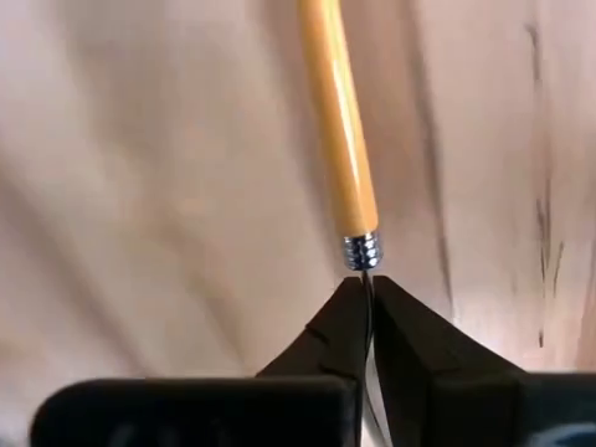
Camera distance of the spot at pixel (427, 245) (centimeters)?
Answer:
14.9 centimeters
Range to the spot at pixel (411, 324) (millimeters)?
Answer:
74 millimeters
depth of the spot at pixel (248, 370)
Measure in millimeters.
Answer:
186 millimeters
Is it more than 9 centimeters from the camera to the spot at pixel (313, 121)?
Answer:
Yes
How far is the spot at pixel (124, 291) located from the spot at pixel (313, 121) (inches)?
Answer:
4.0 inches
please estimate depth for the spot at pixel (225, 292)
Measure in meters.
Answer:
0.164 meters
